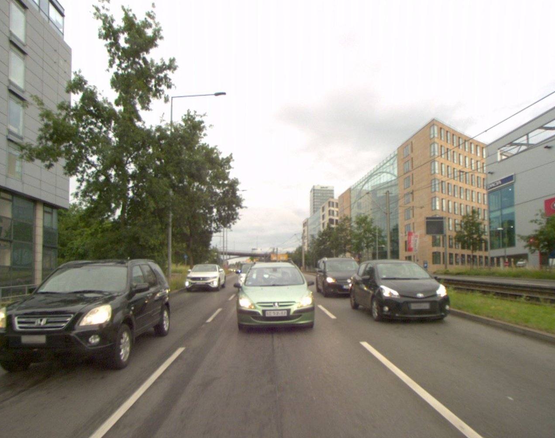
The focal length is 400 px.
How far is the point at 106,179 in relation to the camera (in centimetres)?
1748

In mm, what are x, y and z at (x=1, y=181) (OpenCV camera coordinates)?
(-17949, -2349, 25644)

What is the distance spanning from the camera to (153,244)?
52.6 feet

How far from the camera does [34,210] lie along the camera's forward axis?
29827 mm

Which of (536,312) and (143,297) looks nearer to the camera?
(143,297)

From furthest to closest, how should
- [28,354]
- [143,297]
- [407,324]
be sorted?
[407,324]
[143,297]
[28,354]

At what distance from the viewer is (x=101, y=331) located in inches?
203

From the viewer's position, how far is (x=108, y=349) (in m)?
5.14

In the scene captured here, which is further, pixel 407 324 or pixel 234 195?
pixel 234 195

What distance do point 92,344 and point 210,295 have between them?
48.1 ft

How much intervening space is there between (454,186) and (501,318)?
257 feet

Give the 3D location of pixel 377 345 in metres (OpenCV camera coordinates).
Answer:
(1.87, 2.40, 7.32)

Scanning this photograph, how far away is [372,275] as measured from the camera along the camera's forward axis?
10.4 m

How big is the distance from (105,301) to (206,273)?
1553 cm

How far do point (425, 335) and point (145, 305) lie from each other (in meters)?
5.75

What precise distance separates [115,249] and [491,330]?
1517cm

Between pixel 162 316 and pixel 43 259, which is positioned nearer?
pixel 162 316

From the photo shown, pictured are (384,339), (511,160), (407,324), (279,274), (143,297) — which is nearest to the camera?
(143,297)

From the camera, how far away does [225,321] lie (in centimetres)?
1080

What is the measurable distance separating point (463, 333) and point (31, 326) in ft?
26.5

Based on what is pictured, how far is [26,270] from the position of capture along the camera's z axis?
2835 centimetres

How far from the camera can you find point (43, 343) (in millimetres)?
4772

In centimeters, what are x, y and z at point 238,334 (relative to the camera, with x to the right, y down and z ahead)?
(-91, 263, 871)
